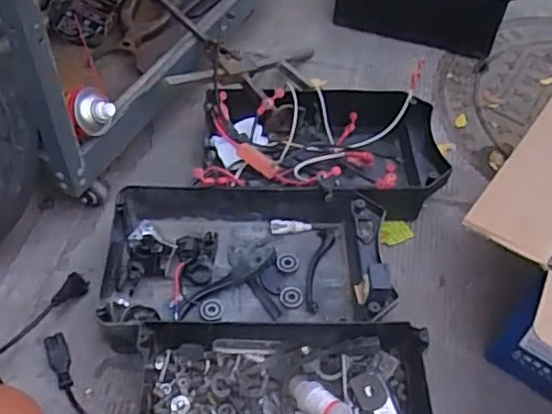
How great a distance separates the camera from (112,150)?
0.876m

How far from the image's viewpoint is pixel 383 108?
102.0 cm

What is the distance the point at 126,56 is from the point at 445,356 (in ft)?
2.296

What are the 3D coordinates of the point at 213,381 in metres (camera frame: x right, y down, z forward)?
(-0.074, 0.208, 0.737)

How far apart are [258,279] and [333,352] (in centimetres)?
15.4

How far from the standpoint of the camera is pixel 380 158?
1014 millimetres

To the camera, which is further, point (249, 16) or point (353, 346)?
point (249, 16)

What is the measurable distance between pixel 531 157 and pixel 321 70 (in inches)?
20.89

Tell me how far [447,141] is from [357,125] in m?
0.164

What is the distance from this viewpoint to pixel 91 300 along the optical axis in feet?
2.706

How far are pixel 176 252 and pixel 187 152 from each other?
0.757 feet

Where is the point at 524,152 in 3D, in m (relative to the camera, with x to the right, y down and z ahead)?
(0.301, -0.066, 0.743)

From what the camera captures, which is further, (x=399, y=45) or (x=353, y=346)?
(x=399, y=45)

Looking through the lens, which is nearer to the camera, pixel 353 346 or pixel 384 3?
pixel 353 346

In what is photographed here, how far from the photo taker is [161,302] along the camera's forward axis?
32.09 inches

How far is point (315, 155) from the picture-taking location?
3.239ft

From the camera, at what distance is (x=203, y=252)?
0.844 metres

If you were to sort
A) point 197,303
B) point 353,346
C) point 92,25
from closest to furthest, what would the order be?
point 353,346
point 197,303
point 92,25

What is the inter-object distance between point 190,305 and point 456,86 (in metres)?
0.682

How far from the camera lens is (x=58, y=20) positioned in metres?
1.068

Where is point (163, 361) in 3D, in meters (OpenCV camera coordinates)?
(-0.134, 0.184, 0.737)

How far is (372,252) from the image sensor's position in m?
0.818

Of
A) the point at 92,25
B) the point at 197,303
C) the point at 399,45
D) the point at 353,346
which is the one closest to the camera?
the point at 353,346
